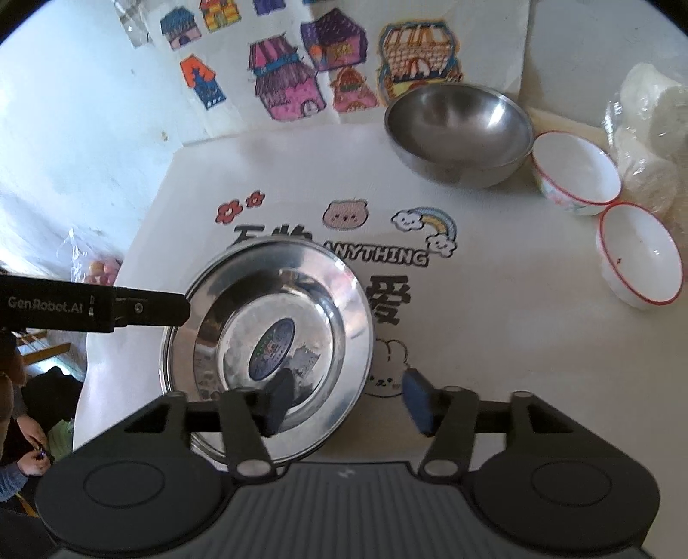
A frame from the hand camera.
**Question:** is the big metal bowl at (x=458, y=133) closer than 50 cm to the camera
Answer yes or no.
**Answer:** yes

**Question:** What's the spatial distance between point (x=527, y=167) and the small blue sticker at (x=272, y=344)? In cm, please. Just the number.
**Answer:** 28

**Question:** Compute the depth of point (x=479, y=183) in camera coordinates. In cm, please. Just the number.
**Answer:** 22

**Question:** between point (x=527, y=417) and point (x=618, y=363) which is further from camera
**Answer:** point (x=618, y=363)

